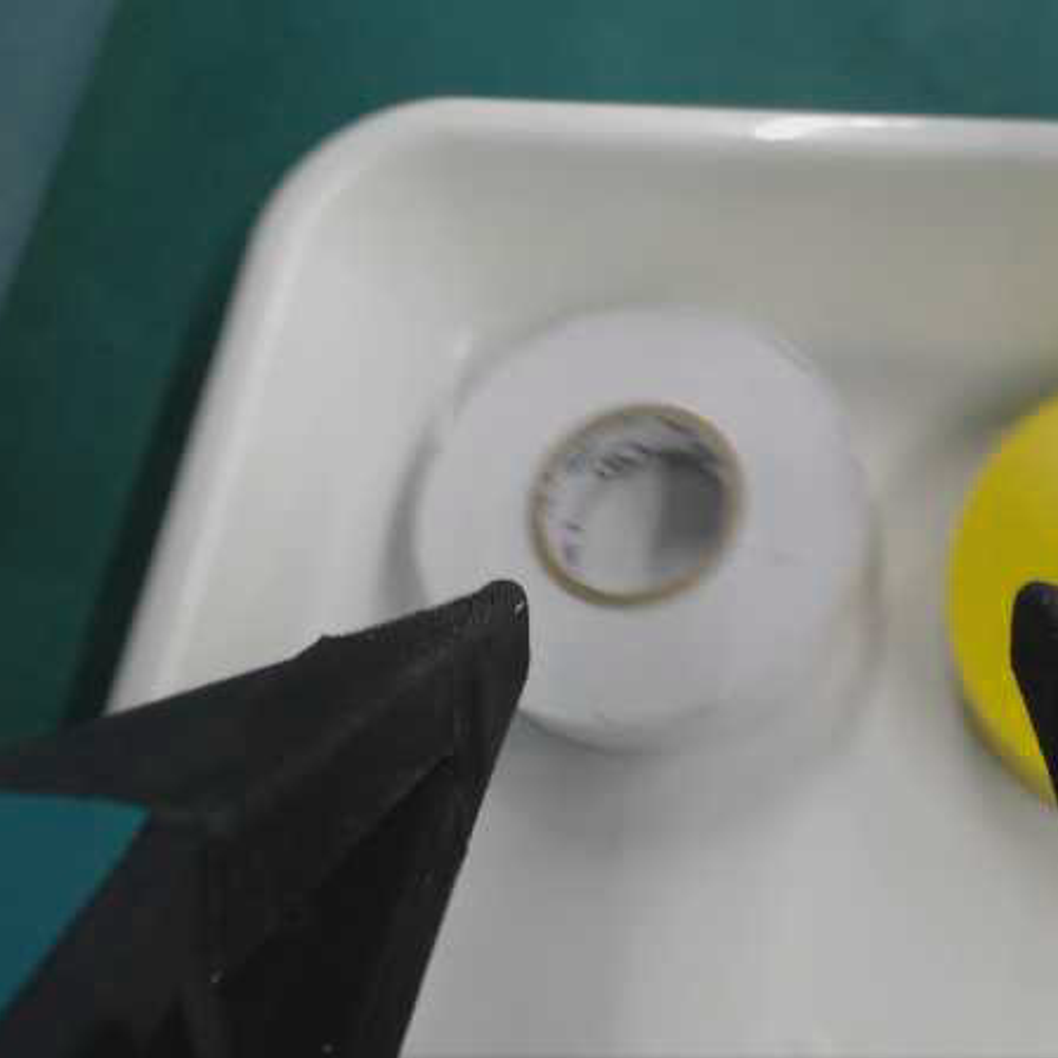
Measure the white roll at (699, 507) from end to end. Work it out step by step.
Physical size: about 7.3 cm
Edge pixels: (425, 592), (853, 460)
Size in pixels = sqrt((853 - 425)^2 + (592 - 460)^2) = 448 px
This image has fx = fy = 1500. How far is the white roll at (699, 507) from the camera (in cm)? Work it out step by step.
Distance from the camera = focal length * physical size / size in pixels = 1500 * 7.3 / 448 = 24.4 cm
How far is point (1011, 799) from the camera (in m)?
0.24
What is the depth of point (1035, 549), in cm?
23.2
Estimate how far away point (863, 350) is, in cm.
26.6
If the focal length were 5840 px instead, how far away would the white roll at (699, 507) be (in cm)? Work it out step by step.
Distance from the camera = focal length * physical size / size in pixels = 5840 * 7.3 / 448 = 95.2 cm
